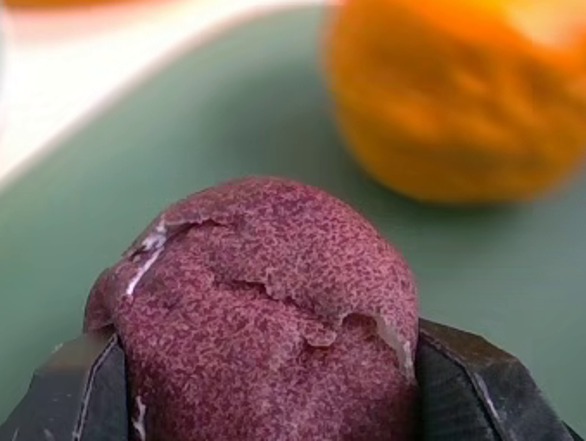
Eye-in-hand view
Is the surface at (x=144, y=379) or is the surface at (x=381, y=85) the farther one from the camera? The surface at (x=381, y=85) is further away.
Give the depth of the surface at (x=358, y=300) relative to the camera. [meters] Close to 0.093 meters.
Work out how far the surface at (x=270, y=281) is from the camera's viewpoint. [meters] Looks like 0.094 meters.
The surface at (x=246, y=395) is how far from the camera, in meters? 0.085 meters from the camera.
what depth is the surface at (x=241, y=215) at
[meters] It's roughly 0.102 meters from the lens.
